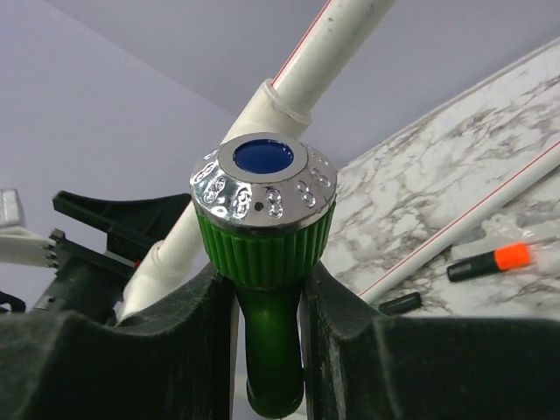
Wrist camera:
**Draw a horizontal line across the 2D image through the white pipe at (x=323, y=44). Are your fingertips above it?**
no

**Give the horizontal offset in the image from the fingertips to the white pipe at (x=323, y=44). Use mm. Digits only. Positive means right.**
25

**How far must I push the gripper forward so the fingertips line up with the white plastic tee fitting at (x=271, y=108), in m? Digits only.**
0.068

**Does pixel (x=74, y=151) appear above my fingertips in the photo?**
yes

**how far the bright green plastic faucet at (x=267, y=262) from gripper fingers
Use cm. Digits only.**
5.7

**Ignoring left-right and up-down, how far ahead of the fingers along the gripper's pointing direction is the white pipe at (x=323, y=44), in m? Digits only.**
0.079

